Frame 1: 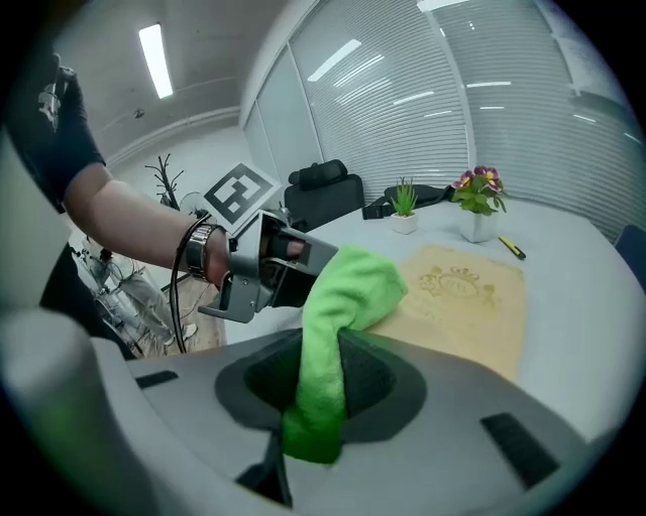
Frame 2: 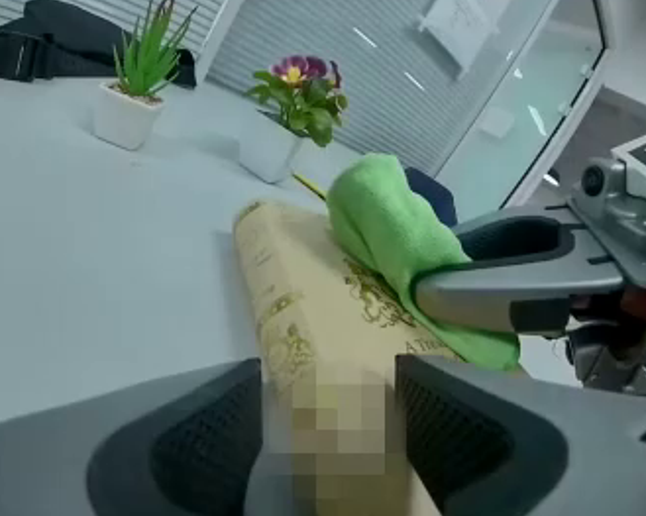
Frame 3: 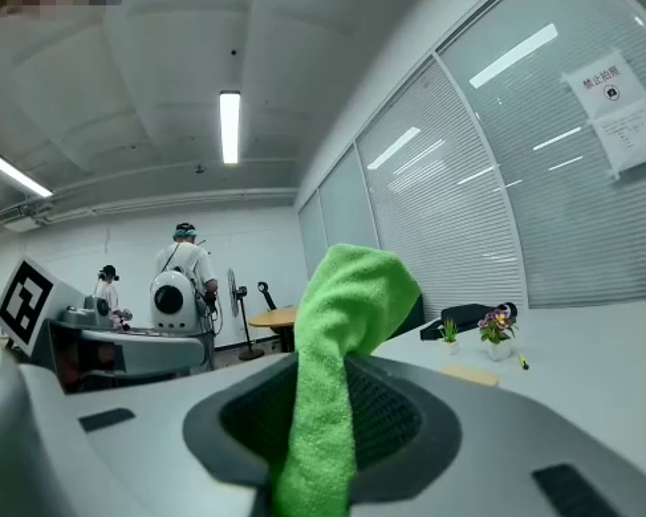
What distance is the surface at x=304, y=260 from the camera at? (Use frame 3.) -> about 150.8 inches
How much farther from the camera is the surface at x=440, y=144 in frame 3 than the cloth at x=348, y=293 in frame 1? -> 37.1 inches
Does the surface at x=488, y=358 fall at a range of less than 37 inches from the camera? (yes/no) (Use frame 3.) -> yes
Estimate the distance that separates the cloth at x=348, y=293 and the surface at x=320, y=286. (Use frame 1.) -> about 0.9 inches
